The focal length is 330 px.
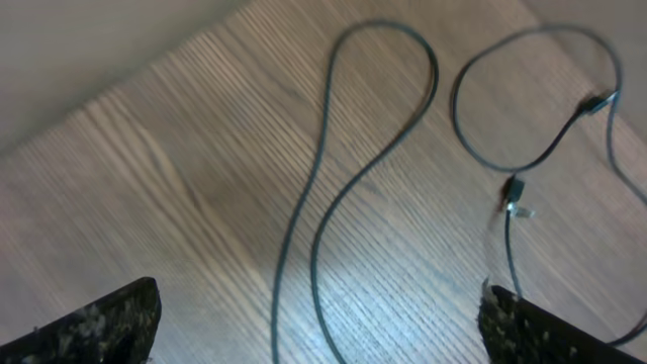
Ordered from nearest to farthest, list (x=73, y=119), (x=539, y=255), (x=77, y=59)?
(x=77, y=59)
(x=73, y=119)
(x=539, y=255)

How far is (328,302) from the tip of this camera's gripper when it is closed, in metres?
0.192

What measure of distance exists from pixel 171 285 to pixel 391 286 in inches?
7.18

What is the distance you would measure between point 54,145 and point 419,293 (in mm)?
330

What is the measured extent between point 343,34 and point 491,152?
0.599 ft

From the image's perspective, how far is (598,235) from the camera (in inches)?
12.51

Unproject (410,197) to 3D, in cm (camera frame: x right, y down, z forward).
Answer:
(7.8, 1.4, 29.9)

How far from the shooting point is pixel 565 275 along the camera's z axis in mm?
307

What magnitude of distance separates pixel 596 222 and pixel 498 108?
5.81 inches

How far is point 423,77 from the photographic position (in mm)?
319

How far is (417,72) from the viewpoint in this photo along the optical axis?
1.046 feet

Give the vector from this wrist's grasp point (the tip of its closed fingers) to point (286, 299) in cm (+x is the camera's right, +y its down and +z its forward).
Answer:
(-3.1, 6.3, 17.6)

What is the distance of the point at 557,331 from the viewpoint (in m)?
0.066

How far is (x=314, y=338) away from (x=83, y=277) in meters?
0.189

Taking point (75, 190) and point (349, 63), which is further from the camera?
point (349, 63)

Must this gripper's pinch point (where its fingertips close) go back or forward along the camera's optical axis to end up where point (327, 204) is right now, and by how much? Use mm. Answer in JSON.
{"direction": "forward", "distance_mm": 192}

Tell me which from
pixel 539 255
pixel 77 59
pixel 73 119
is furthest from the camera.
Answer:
pixel 539 255

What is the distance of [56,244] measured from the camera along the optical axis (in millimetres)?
255

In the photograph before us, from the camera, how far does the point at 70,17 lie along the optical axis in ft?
0.712

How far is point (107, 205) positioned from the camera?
26.4cm

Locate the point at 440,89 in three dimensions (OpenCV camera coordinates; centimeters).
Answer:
(11.3, -9.1, 31.9)

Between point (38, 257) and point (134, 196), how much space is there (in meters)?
0.082

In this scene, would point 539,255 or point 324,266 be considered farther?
point 539,255

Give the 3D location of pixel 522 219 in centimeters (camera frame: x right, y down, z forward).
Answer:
(18.7, 3.5, 31.0)

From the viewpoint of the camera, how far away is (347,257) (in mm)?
283

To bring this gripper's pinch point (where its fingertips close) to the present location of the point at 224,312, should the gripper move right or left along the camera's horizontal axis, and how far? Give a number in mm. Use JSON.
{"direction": "left", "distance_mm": 79}
